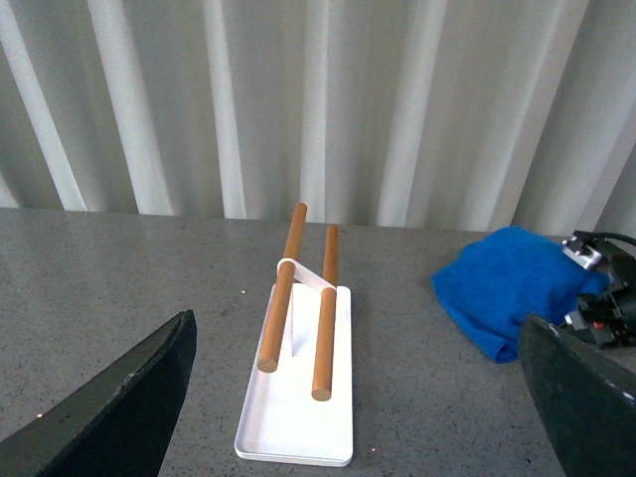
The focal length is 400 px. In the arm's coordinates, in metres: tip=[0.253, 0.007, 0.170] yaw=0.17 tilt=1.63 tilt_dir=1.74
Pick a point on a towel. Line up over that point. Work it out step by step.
Towel: pixel (496, 284)
Spot straight below the gripper: below the picture
Offset right in the picture ≈ 0.221 m
Offset up in the picture ≈ 0.336 m
Picture right, in the arm's axes = (cos(yaw), sin(yaw)) = (cos(0.17), sin(0.17)) = (0.986, 0.169)
Picture up, in the arm's axes = (-sin(yaw), cos(yaw)) = (-0.169, 0.986)
Move = offset right * picture right + offset up * picture up = 0.221 * (0.986, 0.169) + 0.336 * (-0.169, 0.986) = (0.161, 0.369) m
New position = tip + move = (0.253, 0.007) + (0.161, 0.369) = (0.414, 0.376) m
Length of the move = sqrt(0.161^2 + 0.369^2) = 0.403 m
Lined up before moving (within 0.02 m)? 0.403 >= 0.02, so no
